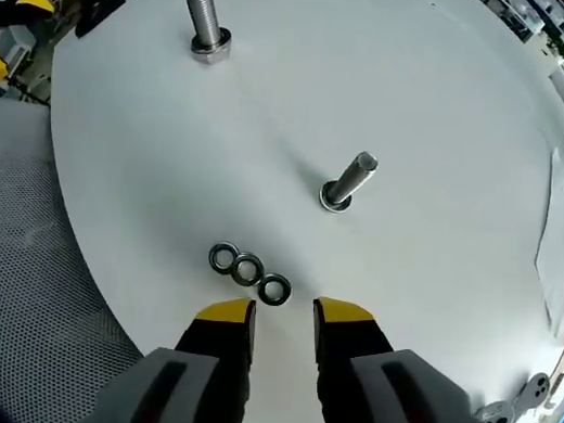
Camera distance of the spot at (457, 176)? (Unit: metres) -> about 0.148 m
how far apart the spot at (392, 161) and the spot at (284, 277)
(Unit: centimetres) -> about 10.8 cm
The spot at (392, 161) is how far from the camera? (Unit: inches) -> about 5.8 in
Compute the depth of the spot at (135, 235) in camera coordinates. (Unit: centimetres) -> about 13.5 cm
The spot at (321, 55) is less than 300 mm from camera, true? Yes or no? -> yes
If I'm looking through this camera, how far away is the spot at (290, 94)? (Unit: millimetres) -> about 155 mm
